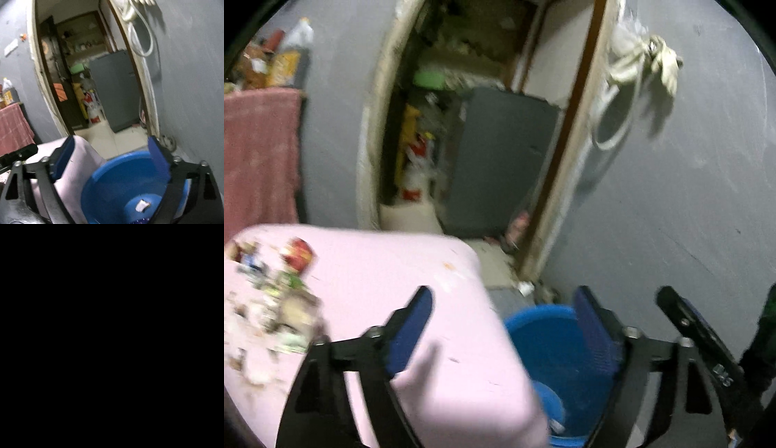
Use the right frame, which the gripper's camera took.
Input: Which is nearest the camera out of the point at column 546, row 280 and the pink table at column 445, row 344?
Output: The pink table at column 445, row 344, it seems.
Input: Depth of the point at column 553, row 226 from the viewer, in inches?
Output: Estimated at 34.7 inches.
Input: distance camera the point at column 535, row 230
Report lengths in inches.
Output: That's 36.9 inches.
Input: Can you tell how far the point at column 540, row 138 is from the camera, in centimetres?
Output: Its depth is about 104.4 centimetres.
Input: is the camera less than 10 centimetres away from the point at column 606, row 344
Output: Yep.
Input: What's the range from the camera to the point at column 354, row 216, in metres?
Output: 0.571 metres, roughly.
